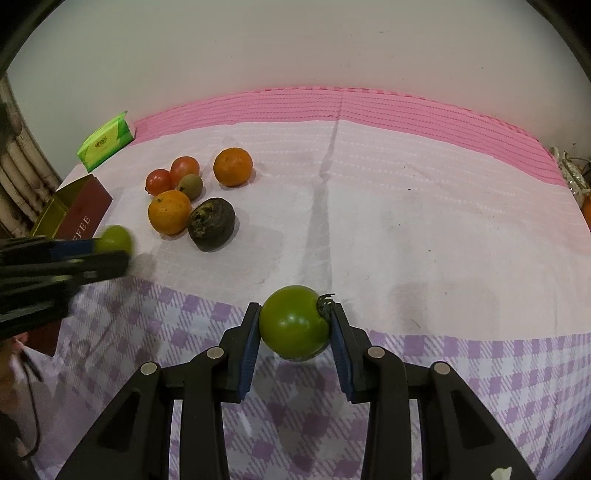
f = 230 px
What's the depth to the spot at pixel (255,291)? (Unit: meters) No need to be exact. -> About 0.15 m.
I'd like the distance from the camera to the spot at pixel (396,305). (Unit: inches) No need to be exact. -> It's 5 in away.
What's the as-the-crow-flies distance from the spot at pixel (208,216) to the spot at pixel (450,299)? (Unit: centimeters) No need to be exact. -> My estimate is 18 cm.
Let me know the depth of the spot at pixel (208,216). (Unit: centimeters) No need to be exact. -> Roughly 16 cm from the viewpoint.
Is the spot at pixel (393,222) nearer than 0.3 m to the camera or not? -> Yes
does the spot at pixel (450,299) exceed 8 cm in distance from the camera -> Yes
